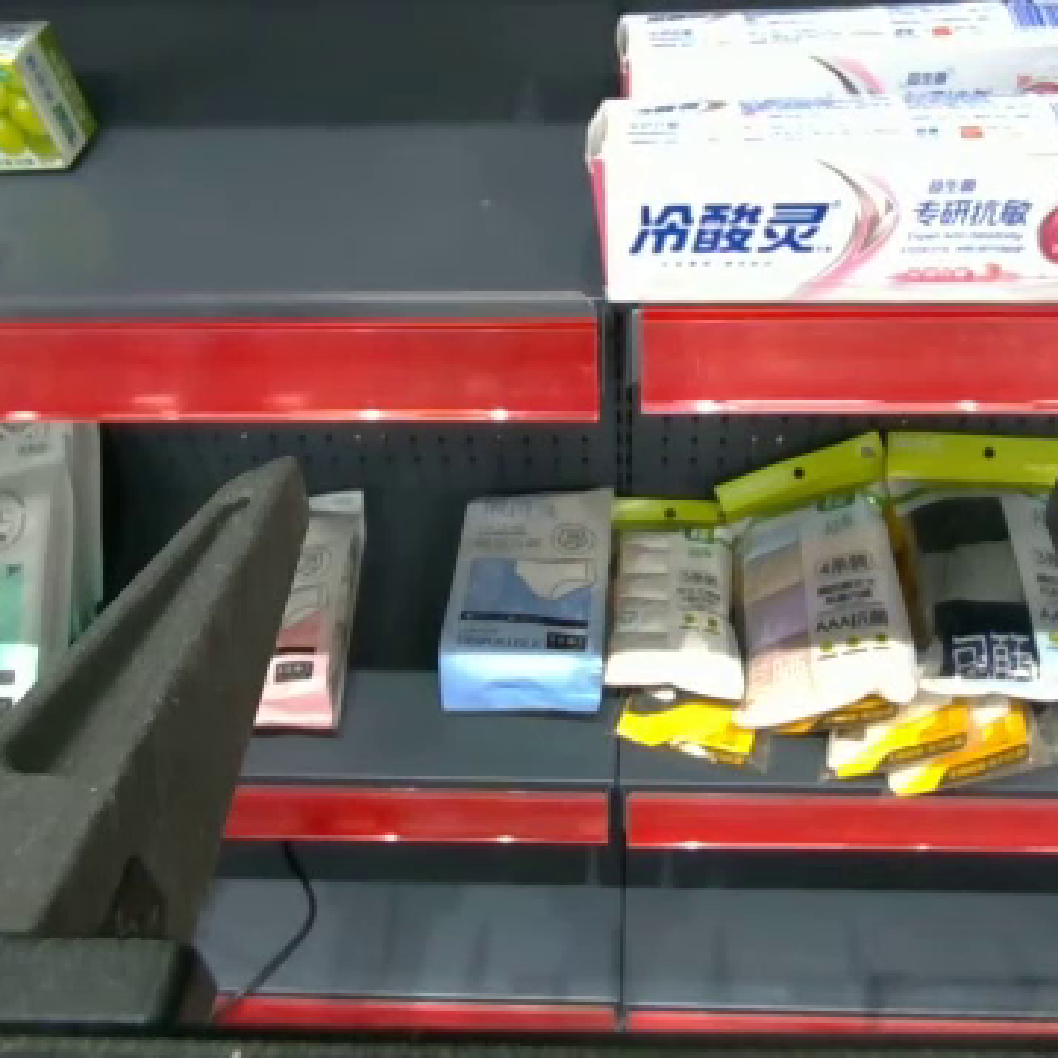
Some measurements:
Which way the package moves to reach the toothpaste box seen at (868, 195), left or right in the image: right.
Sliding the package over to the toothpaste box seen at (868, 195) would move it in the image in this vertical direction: up.
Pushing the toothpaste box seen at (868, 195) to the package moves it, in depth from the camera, farther
